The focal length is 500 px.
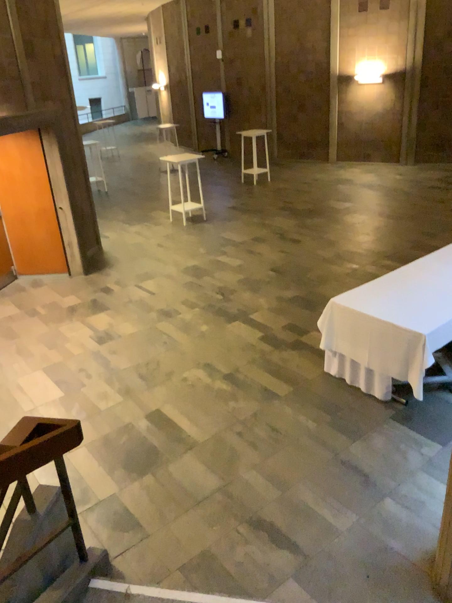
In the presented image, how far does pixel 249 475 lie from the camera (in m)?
3.44

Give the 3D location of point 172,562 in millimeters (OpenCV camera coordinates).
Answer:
(-303, 1527, 2867)

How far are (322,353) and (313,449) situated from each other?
113 cm

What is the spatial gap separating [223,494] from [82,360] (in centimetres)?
228

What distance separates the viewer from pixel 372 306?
13.3ft

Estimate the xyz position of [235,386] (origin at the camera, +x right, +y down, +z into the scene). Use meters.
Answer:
(0.09, 0.80, 4.42)

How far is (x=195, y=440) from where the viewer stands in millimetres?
3809

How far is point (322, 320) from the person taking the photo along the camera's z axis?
4402 millimetres

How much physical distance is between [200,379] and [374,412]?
1.53m

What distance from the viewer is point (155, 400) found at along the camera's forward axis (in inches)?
170

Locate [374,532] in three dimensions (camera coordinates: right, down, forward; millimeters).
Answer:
(879, 1397, 2961)

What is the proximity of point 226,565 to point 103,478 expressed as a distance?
3.66ft

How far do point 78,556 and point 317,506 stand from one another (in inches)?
57.1

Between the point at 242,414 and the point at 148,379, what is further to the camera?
the point at 148,379

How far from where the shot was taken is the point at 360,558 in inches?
111

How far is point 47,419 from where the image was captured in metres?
2.60

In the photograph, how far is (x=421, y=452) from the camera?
11.5 ft

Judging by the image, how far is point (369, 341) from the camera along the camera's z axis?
4004 millimetres

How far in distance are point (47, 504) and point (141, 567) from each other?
66 cm
